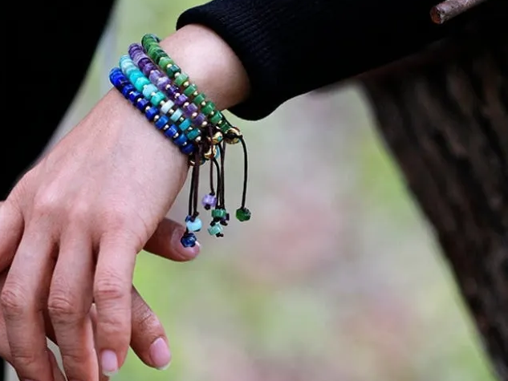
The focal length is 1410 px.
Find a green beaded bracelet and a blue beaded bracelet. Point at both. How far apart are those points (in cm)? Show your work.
Green beaded bracelet: pixel (188, 88), depth ~ 64.8 cm
Blue beaded bracelet: pixel (152, 111), depth ~ 64.7 cm
Gap in the image plane ~ 2.0 cm
Depth gap = 64.8 - 64.7 = 0.1 cm
Straight-line distance = sqrt(gap in the image plane**2 + depth gap**2) = sqrt(2.0**2 + 0.1**2) = 2.0 cm
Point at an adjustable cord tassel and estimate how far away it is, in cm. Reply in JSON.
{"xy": [243, 208], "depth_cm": 67.7}
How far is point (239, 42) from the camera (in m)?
0.648
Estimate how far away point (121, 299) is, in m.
0.614
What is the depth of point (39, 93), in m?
0.807
